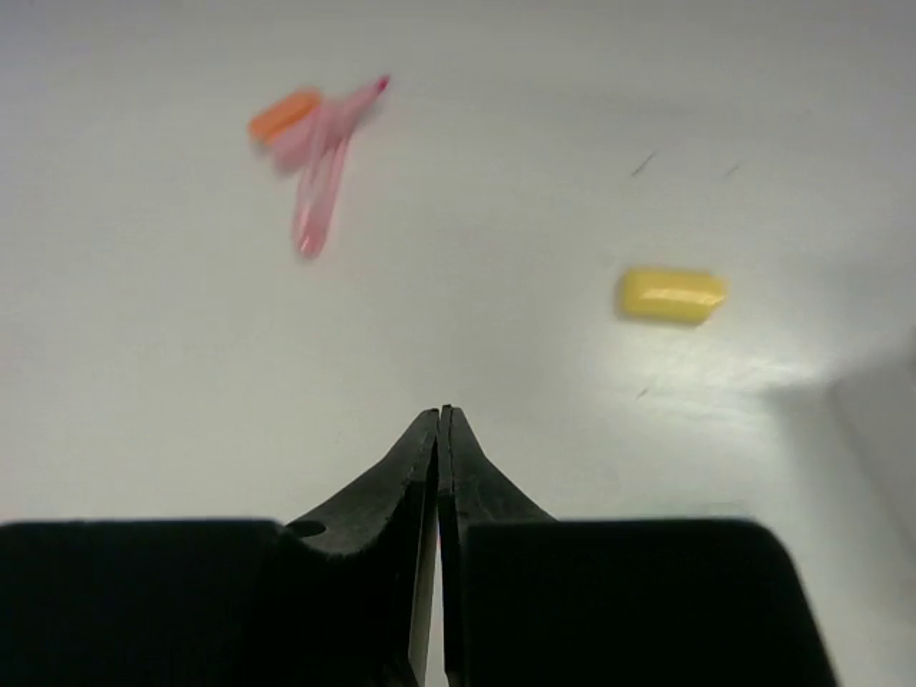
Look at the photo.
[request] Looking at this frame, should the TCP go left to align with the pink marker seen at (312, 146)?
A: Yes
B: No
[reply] A: Yes
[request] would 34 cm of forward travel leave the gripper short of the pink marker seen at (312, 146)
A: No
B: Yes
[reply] A: No
